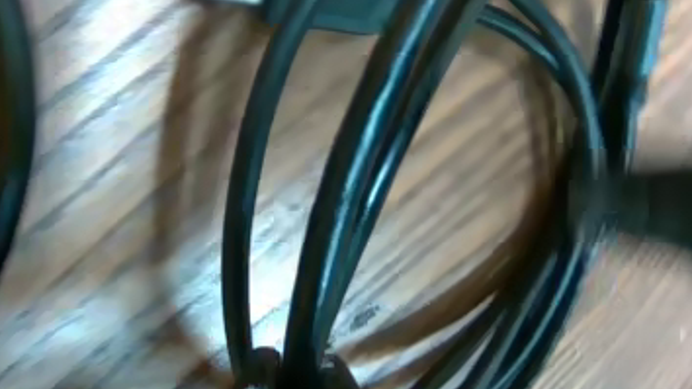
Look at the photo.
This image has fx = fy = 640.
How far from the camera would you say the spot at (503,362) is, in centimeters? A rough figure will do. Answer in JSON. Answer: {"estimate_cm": 17}
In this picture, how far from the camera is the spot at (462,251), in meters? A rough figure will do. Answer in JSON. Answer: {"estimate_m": 0.16}
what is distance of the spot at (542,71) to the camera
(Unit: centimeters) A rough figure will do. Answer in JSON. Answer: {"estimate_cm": 16}
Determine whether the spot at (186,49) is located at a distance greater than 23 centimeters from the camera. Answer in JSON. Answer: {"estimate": false}
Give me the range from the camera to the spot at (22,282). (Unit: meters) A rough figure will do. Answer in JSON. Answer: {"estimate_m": 0.10}
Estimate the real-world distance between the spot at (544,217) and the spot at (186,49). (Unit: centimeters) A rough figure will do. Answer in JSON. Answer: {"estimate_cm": 11}
